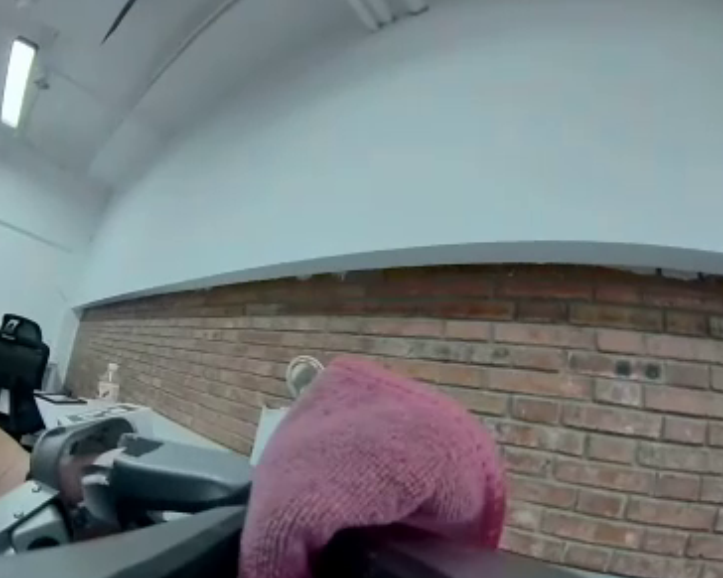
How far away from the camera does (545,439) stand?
580 millimetres

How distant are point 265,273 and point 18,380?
165.9 centimetres

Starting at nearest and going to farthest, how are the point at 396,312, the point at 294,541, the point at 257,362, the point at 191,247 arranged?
the point at 294,541 → the point at 396,312 → the point at 257,362 → the point at 191,247

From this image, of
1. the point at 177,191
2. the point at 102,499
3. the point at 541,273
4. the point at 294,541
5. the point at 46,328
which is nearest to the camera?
the point at 294,541

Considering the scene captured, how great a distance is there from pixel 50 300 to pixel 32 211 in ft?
3.722

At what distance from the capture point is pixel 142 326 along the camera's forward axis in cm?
159.1

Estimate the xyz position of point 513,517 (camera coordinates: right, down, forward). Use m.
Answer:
(0.362, 0.465, 0.524)

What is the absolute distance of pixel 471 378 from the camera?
2.319 feet

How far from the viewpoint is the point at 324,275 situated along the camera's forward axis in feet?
3.423

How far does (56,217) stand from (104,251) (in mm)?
1231

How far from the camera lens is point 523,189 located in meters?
0.715

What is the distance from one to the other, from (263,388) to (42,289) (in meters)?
3.499

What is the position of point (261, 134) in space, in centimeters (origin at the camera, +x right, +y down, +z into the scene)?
(-46.0, -79.3, 141.8)

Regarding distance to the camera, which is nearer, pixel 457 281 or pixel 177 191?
pixel 457 281

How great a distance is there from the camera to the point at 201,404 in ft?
3.478

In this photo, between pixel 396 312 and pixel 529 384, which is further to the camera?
pixel 396 312

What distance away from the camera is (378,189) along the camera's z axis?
35.80 inches

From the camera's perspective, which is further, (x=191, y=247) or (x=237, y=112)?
(x=237, y=112)

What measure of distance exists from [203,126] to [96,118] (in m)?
1.482

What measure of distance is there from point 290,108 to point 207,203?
0.621 meters

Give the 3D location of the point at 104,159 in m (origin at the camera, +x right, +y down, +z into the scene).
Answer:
(-2.782, -1.679, 2.631)

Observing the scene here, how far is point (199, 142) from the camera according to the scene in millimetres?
1855

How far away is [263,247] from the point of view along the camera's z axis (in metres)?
1.048
